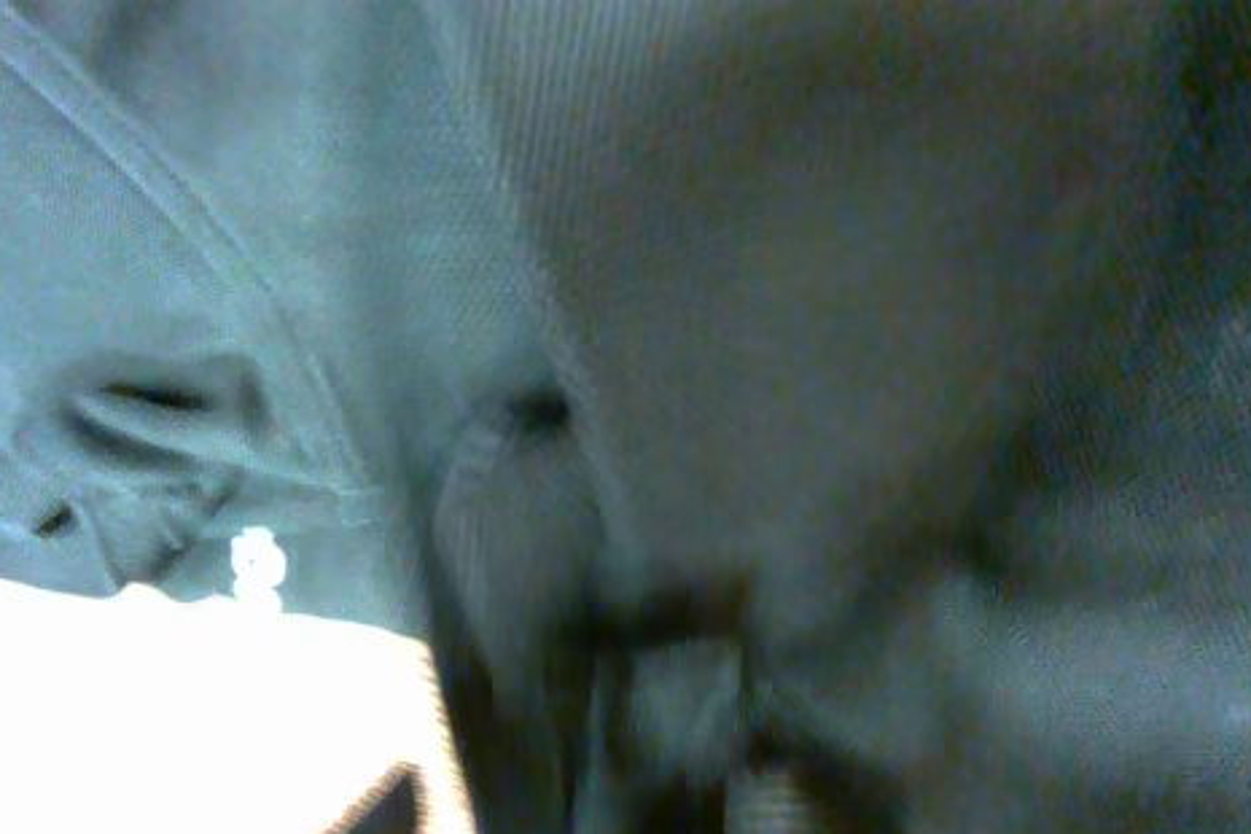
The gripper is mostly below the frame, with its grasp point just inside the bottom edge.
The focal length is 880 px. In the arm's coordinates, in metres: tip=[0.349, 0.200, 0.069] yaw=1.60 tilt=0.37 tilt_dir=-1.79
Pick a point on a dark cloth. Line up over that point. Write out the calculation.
Dark cloth: at (824, 361)
Going straight down, the gripper lands at: (713, 589)
Error right in the image ≈ 0.014 m
Error up in the image ≈ 0.040 m
Image right, in the arm's axes = (cos(yaw), sin(yaw)) = (cos(1.60), sin(1.60)) = (-0.029, 1.000)
Image up, in the arm's axes = (-sin(yaw), cos(yaw)) = (-1.000, -0.029)
Move = error right × image right + error up × image up = 0.014 × (-0.029, 1.000) + 0.040 × (-1.000, -0.029) = (-0.040, 0.013) m
New position = tip + move = (0.349, 0.200) + (-0.040, 0.013) = (0.309, 0.213) m
Length of the move = √((-0.040)² + 0.013²) = 0.042 m
Lined up before moving (within 0.02 m)? 0.042 ≥ 0.02, so no
